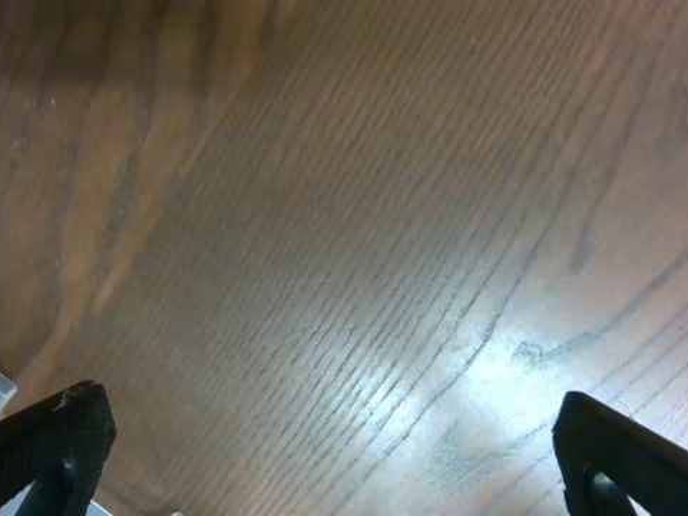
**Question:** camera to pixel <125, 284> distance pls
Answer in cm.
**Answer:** approx. 21.4 centimeters

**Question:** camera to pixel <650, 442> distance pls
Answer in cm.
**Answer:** approx. 7.2 centimeters

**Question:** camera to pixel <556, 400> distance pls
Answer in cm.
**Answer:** approx. 25.1 centimeters

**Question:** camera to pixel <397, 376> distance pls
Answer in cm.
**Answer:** approx. 23.9 centimeters

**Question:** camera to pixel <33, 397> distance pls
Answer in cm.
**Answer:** approx. 22.5 centimeters

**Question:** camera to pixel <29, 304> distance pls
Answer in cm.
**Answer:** approx. 21.3 centimeters

